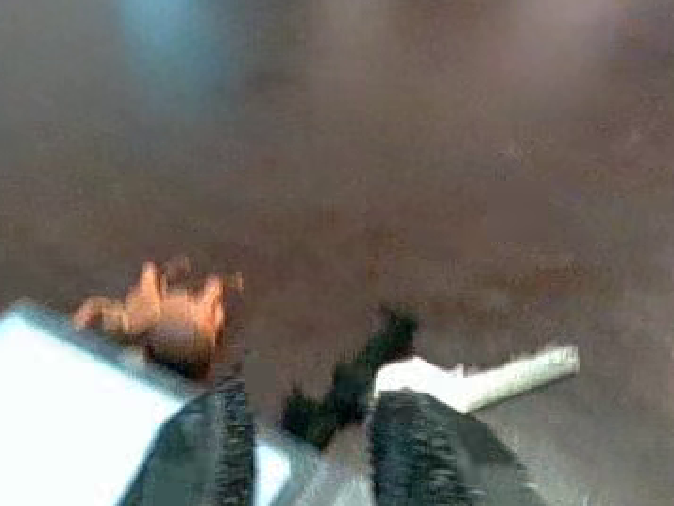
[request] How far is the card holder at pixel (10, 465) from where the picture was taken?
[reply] I'd say 5.6 in.
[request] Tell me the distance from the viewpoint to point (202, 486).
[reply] Approximately 3.0 in.
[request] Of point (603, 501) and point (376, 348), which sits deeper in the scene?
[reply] The more distant is point (376, 348).
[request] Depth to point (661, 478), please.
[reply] It's roughly 6.2 in from the lens.
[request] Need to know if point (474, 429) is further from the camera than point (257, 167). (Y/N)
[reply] N.
